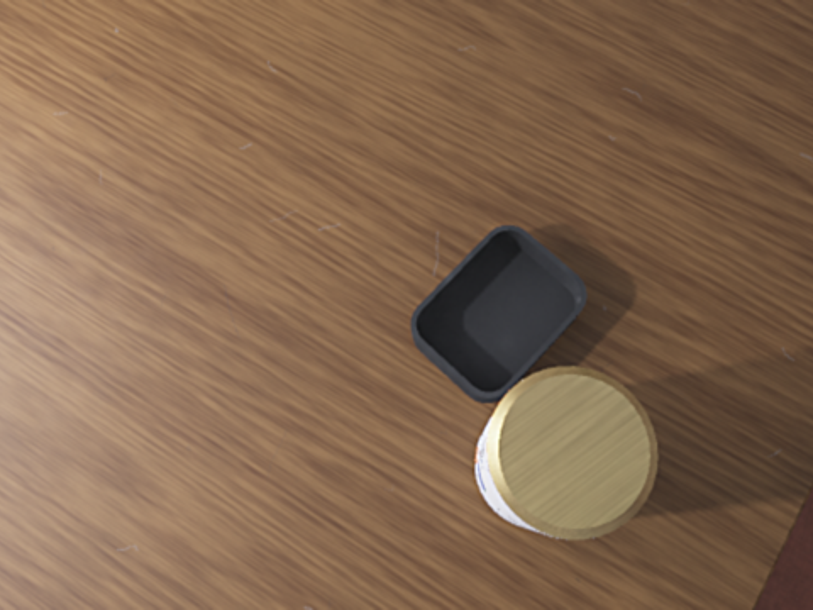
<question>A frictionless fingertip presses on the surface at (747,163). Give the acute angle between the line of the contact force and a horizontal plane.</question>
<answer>90 degrees</answer>
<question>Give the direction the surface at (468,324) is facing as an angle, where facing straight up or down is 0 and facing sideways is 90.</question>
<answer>0 degrees</answer>
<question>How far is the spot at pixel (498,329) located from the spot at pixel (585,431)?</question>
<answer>14 cm</answer>
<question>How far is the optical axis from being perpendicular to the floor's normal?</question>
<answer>75 degrees</answer>
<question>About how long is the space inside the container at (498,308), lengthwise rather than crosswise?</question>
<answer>8 cm</answer>
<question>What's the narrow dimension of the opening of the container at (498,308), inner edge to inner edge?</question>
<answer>6 cm</answer>
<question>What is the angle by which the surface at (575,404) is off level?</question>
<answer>0 degrees</answer>
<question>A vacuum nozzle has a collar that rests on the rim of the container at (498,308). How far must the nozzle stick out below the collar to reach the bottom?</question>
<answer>2 cm</answer>
